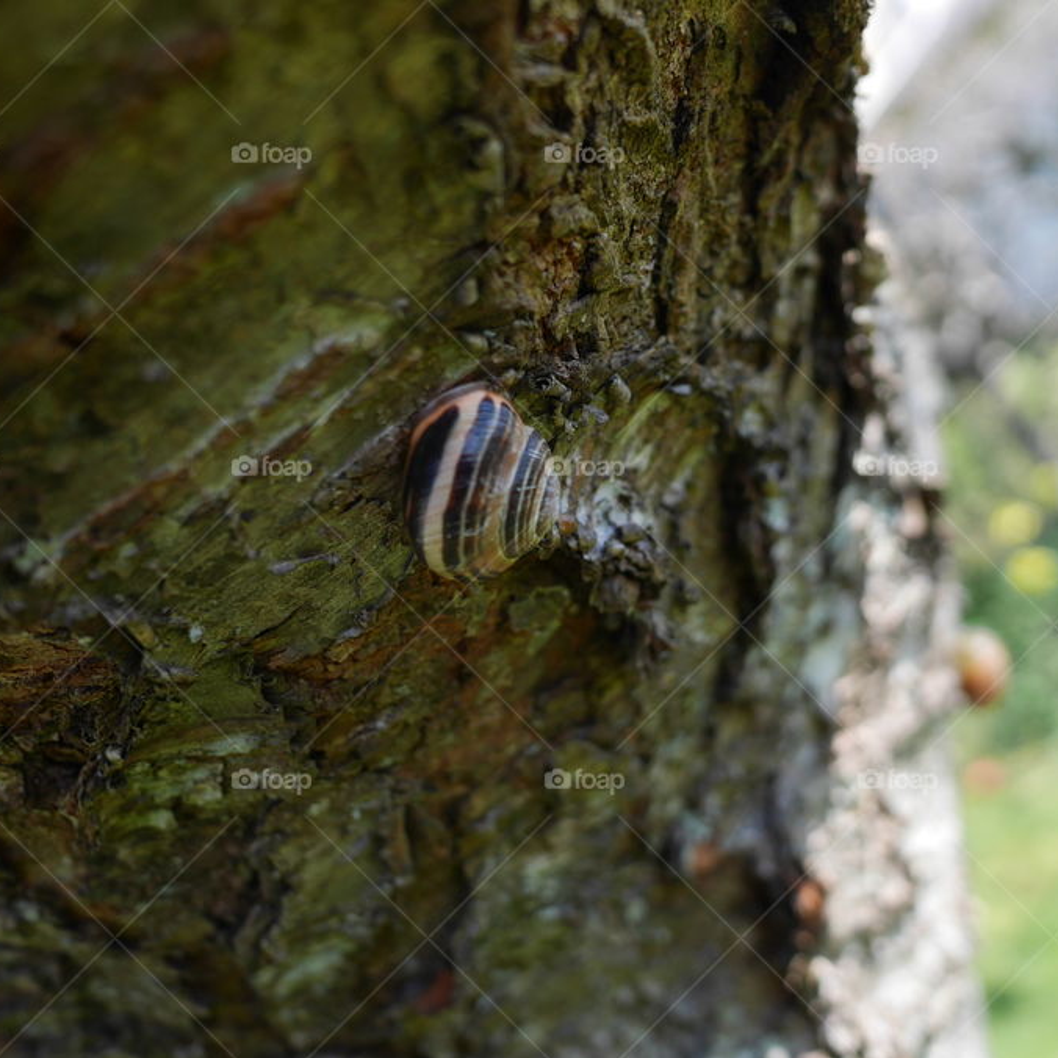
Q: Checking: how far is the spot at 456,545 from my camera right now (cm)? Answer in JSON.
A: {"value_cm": 14.1}
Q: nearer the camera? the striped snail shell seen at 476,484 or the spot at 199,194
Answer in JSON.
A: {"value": "spot at 199,194"}
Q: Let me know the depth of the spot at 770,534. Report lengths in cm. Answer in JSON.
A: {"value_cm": 18.6}
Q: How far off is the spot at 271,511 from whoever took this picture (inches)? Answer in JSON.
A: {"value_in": 5.2}
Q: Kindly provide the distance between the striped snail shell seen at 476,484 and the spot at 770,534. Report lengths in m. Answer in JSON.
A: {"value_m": 0.064}
